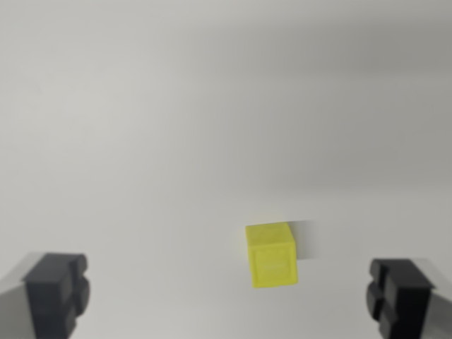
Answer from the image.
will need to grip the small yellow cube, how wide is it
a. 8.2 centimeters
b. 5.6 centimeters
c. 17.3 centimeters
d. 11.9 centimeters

b

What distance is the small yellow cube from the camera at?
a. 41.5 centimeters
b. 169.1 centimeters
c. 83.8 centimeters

a

